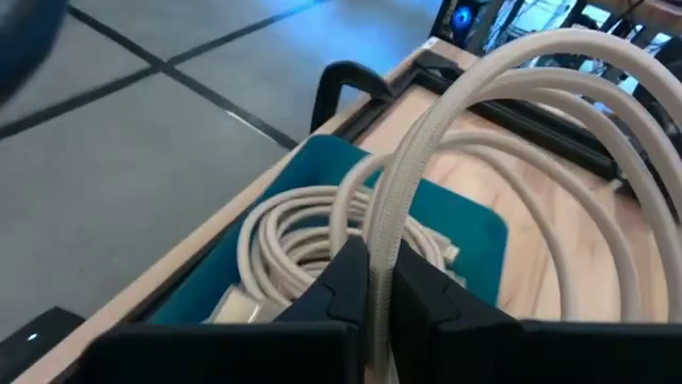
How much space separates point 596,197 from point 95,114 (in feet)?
6.148

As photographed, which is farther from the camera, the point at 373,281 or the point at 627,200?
the point at 627,200

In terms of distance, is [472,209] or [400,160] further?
[472,209]

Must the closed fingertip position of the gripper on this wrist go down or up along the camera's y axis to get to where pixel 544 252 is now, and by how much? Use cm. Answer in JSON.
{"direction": "down", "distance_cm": 4.1}

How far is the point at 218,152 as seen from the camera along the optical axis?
156.4 cm

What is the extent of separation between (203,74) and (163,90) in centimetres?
25.5

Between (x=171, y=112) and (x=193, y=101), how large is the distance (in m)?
0.132

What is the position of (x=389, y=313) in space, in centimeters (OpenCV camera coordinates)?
(1.2, 3.0, 8.7)

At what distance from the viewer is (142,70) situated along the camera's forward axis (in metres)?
1.839

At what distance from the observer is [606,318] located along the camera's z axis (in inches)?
12.84

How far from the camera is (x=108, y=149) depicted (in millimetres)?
1446

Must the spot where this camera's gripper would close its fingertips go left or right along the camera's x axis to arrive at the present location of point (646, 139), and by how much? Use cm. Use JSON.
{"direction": "right", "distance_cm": 9.6}

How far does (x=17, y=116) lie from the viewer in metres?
1.465

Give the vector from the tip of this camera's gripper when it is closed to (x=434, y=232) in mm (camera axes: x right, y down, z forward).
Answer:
(66, 12, 181)

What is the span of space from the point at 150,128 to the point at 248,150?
1.496ft

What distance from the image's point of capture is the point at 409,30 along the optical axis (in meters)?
2.842

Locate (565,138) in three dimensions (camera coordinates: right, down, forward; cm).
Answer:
(32.4, -8.4, 49.9)

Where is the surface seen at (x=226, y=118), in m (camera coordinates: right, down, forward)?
(-0.582, -0.381, 1.716)

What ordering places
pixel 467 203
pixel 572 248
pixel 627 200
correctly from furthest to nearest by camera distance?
pixel 627 200 > pixel 572 248 > pixel 467 203

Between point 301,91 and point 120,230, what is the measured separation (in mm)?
1205

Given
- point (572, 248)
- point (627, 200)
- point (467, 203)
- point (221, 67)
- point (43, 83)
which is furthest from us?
point (221, 67)

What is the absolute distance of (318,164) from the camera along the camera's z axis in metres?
0.327

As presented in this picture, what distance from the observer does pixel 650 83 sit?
0.108m

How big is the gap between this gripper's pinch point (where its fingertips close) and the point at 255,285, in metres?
0.118

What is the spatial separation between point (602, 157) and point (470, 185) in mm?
229

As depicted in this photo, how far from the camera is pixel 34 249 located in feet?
3.691

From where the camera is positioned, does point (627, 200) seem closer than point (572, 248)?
No
